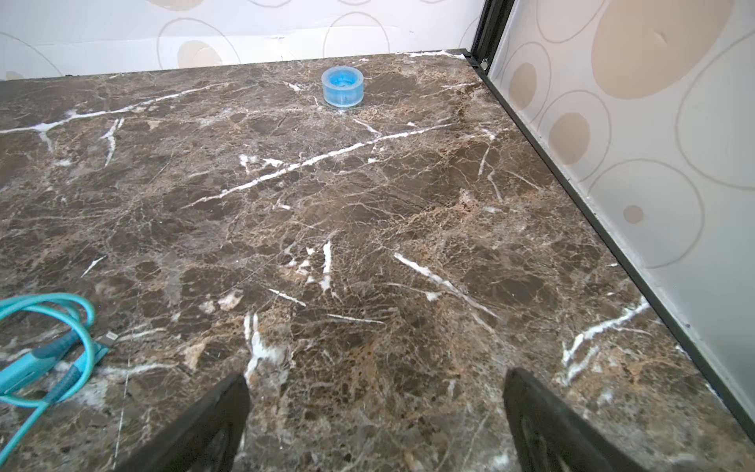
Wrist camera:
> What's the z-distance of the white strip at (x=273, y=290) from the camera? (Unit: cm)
19.2 cm
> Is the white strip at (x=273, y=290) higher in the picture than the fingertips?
yes
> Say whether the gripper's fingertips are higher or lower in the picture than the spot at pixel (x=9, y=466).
higher
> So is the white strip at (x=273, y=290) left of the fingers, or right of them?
left
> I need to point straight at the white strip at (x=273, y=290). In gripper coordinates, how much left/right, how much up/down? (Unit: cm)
left by 7.3 cm and down by 3.4 cm
